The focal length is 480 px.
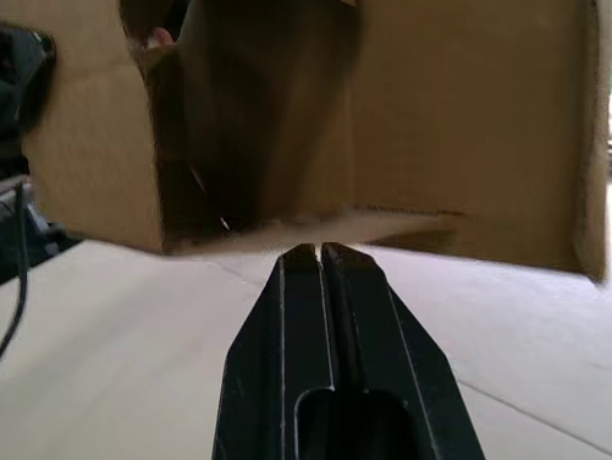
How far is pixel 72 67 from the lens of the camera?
10.9cm

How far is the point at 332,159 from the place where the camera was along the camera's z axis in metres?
0.13

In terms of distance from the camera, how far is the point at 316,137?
0.431 feet

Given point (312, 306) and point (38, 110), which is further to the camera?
point (38, 110)

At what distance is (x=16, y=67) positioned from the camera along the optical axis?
121 mm

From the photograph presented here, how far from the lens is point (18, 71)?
120mm

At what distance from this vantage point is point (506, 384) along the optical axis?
272 mm

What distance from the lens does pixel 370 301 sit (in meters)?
0.07

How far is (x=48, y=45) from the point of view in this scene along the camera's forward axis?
11.2 centimetres

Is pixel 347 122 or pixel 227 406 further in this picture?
pixel 347 122

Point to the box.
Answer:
[246,133]

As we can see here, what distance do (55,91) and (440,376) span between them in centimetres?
11.0

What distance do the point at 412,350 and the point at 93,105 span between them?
89 millimetres

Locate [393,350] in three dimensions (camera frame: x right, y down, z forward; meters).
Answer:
(0.012, 0.017, 0.066)

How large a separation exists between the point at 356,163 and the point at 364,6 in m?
0.04

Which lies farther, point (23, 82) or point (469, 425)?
point (23, 82)

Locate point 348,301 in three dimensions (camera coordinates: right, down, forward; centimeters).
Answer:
(0.6, 1.1, 7.3)
